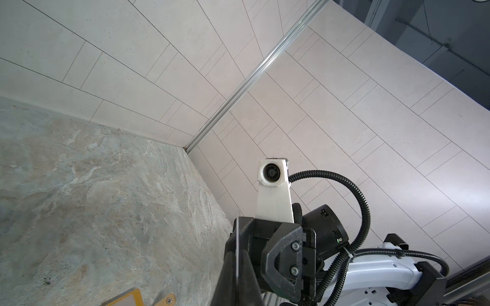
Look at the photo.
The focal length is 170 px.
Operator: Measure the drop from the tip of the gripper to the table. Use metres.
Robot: 0.309
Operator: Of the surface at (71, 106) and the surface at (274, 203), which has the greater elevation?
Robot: surface at (274, 203)
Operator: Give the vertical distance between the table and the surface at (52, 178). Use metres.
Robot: 0.000
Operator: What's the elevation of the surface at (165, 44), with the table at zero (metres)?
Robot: 0.312
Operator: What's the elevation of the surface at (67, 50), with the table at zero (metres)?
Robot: 0.152
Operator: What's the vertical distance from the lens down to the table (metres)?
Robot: 0.364
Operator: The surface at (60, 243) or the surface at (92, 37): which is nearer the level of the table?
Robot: surface at (60, 243)
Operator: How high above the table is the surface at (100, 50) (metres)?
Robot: 0.192
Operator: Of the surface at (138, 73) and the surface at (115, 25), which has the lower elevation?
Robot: surface at (138, 73)
